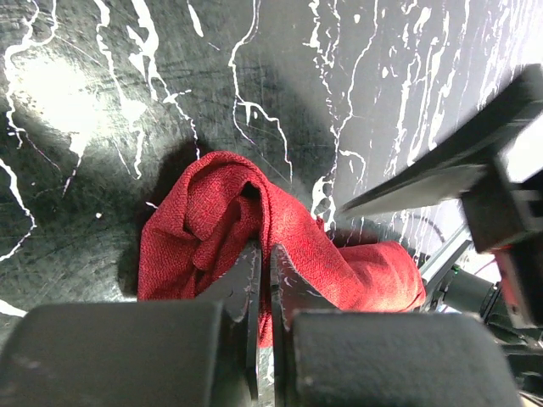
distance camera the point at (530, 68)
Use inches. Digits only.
5.3
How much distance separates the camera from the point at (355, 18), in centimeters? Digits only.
17.8
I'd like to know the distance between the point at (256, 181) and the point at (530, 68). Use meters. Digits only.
0.122
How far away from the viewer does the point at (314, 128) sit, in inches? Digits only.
7.3
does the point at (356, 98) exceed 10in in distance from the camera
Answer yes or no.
No.
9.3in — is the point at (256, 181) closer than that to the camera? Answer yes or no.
Yes.
